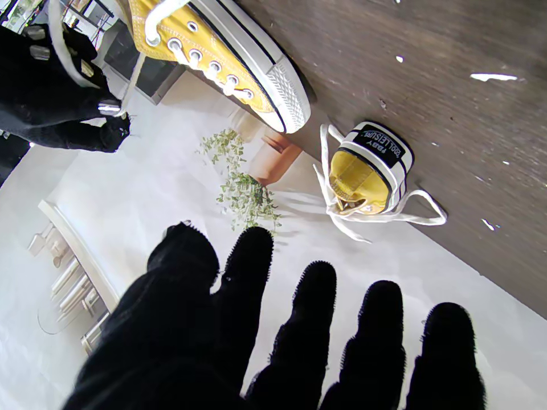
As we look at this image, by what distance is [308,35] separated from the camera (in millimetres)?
236

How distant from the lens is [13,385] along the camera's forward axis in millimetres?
738

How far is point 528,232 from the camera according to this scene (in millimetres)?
246

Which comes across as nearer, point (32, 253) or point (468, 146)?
point (468, 146)

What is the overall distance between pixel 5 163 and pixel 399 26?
161.14 inches

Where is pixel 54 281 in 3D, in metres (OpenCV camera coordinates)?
(-0.545, 0.191, 0.763)

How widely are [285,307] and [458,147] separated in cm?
43.1

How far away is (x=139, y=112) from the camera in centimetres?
80.1

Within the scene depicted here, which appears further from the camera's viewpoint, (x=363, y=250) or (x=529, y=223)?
(x=363, y=250)

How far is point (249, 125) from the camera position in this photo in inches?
26.92

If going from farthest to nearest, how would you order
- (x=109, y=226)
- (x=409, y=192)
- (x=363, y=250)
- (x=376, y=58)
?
(x=109, y=226) > (x=363, y=250) > (x=409, y=192) > (x=376, y=58)

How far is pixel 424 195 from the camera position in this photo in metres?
0.34

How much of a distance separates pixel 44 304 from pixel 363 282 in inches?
30.28

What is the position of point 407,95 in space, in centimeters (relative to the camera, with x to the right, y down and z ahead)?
(8.8, -7.2, 20.7)

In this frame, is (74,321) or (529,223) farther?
(74,321)

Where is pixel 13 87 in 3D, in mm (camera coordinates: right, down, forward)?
(-186, -84, 226)

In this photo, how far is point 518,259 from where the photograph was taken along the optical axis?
1.021 feet

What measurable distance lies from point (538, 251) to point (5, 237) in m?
1.14

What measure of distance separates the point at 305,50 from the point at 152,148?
23.35 inches

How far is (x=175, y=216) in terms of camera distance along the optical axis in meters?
0.69

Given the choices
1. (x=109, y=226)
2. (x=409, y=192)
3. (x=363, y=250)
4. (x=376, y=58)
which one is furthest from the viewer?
(x=109, y=226)

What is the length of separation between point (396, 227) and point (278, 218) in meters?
0.22

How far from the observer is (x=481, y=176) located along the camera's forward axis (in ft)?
0.74
